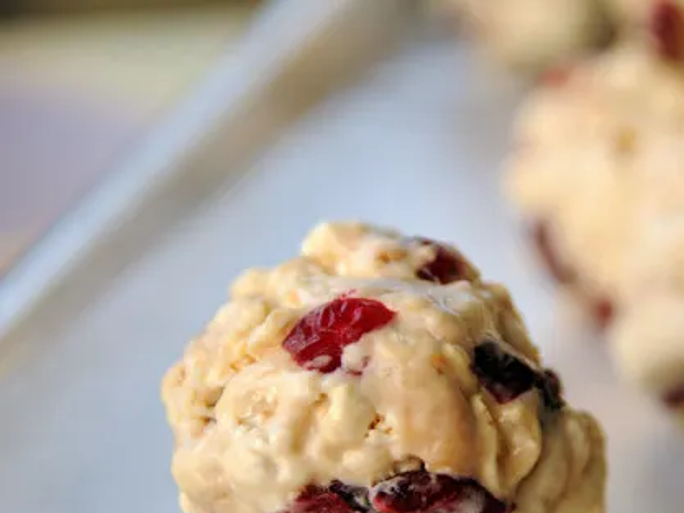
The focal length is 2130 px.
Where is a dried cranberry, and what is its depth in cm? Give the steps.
Location: (435, 495)
Endpoints: (371, 490), (506, 507)
Size in the image = √((506 - 371)² + (507 - 490)²) = 136 px
Actual size ≈ 1.4 cm
Depth = focal length × actual size / size in the image = 2130 × 1.4 / 136 = 21.9 cm
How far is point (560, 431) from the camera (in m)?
0.233
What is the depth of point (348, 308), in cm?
22.4
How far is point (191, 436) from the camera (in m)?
0.227
